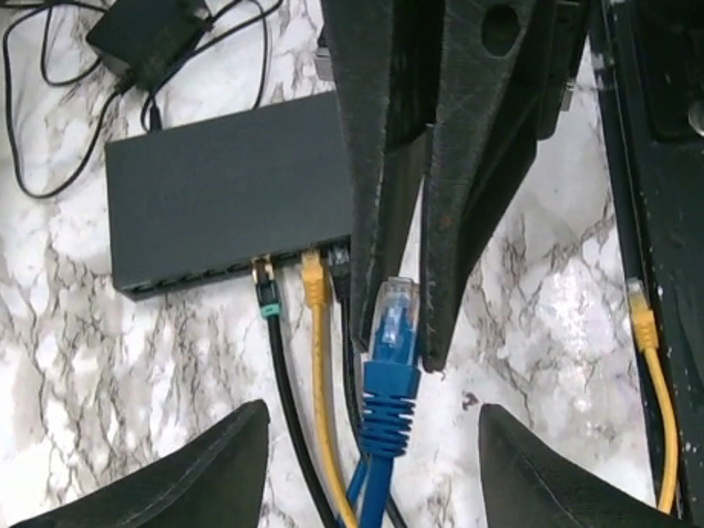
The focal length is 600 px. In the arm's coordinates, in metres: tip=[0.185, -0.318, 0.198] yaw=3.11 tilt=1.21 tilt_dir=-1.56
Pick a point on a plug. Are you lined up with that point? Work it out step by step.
Plug: pixel (391, 316)
Going straight down, the gripper lands at: (372, 418)
Gap right in the image ≈ 0.005 m
Gap up in the image ≈ 0.024 m
Image right, in the arm's axes = (cos(yaw), sin(yaw)) = (cos(3.11), sin(3.11)) = (-1.000, 0.032)
Image up, in the arm's axes = (-sin(yaw), cos(yaw)) = (-0.032, -1.000)
Move = gap right × image right + gap up × image up = 0.005 × (-1.000, 0.032) + 0.024 × (-0.032, -1.000) = (-0.006, -0.024) m
Target = tip + move = (0.185, -0.318) + (-0.006, -0.024) = (0.179, -0.342) m
Distance to move = √((-0.006)² + (-0.024)²) = 0.025 m
Lined up (within 0.02 m)? 0.025 ≥ 0.02, so no
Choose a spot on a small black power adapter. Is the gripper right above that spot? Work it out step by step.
Small black power adapter: pixel (150, 31)
Going straight down, the gripper lands at: (372, 418)
Gap right in the image ≈ -0.170 m
Gap up in the image ≈ 0.285 m
Image right, in the arm's axes = (cos(yaw), sin(yaw)) = (cos(3.11), sin(3.11)) = (-1.000, 0.032)
Image up, in the arm's axes = (-sin(yaw), cos(yaw)) = (-0.032, -1.000)
Move = gap right × image right + gap up × image up = -0.170 × (-1.000, 0.032) + 0.285 × (-0.032, -1.000) = (0.161, -0.290) m
Target = tip + move = (0.185, -0.318) + (0.161, -0.290) = (0.346, -0.608) m
Distance to move = √(0.161² + (-0.290)²) = 0.332 m
Lined up (within 0.02 m)? 0.332 ≥ 0.02, so no
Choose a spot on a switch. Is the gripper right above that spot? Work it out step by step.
Switch: pixel (219, 190)
Going straight down, the gripper lands at: (372, 418)
Gap right in the image ≈ -0.115 m
Gap up in the image ≈ 0.169 m
Image right, in the arm's axes = (cos(yaw), sin(yaw)) = (cos(3.11), sin(3.11)) = (-1.000, 0.032)
Image up, in the arm's axes = (-sin(yaw), cos(yaw)) = (-0.032, -1.000)
Move = gap right × image right + gap up × image up = -0.115 × (-1.000, 0.032) + 0.169 × (-0.032, -1.000) = (0.110, -0.173) m
Target = tip + move = (0.185, -0.318) + (0.110, -0.173) = (0.295, -0.491) m
Distance to move = √(0.110² + (-0.173)²) = 0.205 m
Lined up (within 0.02 m)? 0.205 ≥ 0.02, so no
